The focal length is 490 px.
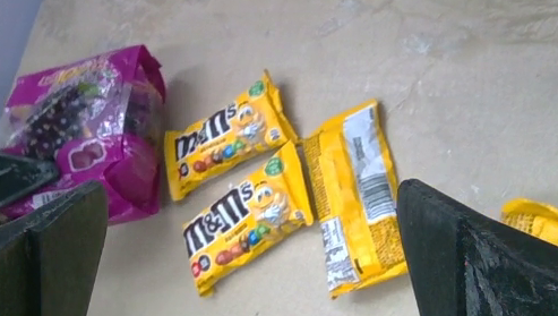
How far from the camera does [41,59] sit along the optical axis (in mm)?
670

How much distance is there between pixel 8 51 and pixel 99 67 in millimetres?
416

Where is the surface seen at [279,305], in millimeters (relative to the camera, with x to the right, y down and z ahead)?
(-1, 104, 354)

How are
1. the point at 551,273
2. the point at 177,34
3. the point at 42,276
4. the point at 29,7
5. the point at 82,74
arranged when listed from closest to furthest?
the point at 551,273 < the point at 42,276 < the point at 82,74 < the point at 177,34 < the point at 29,7

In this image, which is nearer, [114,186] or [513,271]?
[513,271]

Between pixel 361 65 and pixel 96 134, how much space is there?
0.217 meters

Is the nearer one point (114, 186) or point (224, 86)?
point (114, 186)

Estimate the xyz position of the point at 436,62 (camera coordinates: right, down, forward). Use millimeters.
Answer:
(104, -63, 329)

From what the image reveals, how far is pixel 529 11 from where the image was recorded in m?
0.302

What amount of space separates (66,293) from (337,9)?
326mm

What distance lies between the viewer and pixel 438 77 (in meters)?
0.325

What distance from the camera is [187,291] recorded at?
0.407 m

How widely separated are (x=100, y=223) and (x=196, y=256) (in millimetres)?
251

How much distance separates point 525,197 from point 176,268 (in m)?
0.276

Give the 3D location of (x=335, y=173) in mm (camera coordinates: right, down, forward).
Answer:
(36, 10, 326)

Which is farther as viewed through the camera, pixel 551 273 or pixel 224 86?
pixel 224 86

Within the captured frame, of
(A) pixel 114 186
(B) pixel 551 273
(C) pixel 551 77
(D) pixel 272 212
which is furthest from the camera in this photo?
(A) pixel 114 186

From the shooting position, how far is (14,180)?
381 mm

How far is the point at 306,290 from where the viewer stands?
0.344m

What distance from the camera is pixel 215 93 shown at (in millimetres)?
446

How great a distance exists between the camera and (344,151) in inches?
12.97

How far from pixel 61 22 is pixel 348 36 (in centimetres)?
47.0

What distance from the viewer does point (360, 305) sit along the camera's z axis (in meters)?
0.319
